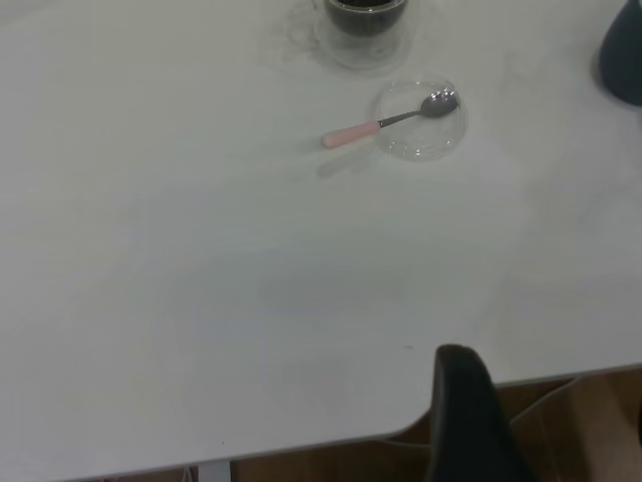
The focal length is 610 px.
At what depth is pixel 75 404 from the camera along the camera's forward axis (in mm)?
457

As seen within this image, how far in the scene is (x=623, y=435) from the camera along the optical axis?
1324 millimetres

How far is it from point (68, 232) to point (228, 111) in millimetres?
176

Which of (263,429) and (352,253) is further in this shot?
(352,253)

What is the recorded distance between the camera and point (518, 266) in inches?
19.55

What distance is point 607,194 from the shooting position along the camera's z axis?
1.716ft

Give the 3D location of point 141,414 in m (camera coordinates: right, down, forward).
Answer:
(-0.136, 0.121, 0.453)

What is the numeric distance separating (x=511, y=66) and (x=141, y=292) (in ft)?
1.292

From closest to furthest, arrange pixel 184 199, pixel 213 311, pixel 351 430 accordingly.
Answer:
1. pixel 351 430
2. pixel 213 311
3. pixel 184 199

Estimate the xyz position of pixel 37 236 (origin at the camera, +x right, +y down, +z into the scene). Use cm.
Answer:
(-24.2, -1.0, 51.7)

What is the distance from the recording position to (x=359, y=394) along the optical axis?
45.6cm

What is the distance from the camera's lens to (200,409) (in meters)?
0.454

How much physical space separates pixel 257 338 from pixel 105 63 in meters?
0.319

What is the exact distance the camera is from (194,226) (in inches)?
20.44

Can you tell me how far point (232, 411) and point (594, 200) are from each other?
1.121ft

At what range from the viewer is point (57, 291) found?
0.496 meters

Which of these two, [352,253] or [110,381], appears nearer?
[110,381]

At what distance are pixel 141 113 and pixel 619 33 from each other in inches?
16.63

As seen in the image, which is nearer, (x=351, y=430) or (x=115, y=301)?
(x=351, y=430)

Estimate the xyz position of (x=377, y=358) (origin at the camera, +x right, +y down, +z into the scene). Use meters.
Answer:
(0.038, 0.084, 0.467)

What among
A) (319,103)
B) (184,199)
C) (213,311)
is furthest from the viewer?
(319,103)

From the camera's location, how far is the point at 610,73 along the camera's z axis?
1.792 ft

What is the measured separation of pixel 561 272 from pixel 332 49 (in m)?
0.298
